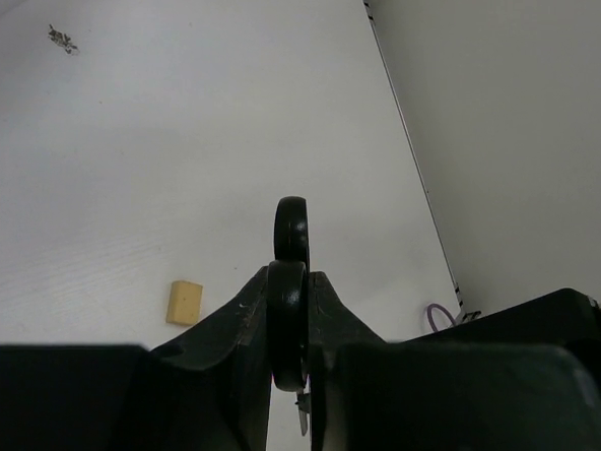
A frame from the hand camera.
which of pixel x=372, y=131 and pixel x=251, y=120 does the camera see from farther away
Pixel x=372, y=131.
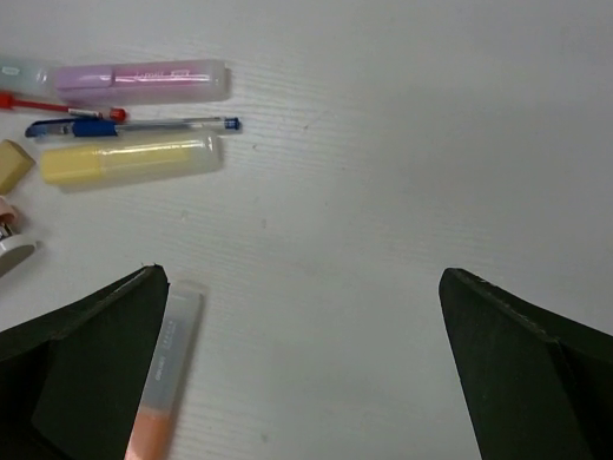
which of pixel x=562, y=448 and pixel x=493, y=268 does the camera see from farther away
Pixel x=493, y=268.
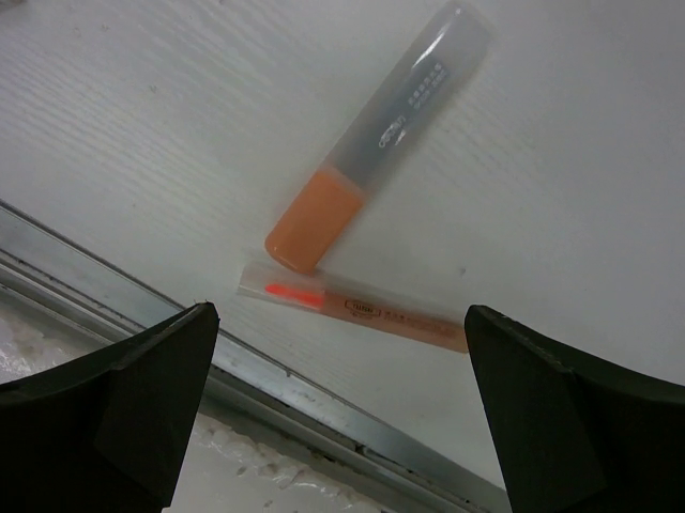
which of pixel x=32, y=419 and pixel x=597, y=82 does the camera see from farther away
Pixel x=597, y=82.
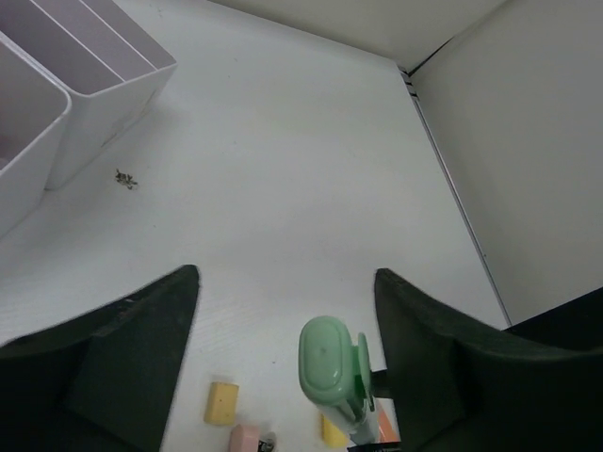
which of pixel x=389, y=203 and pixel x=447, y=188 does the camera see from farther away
Pixel x=447, y=188.
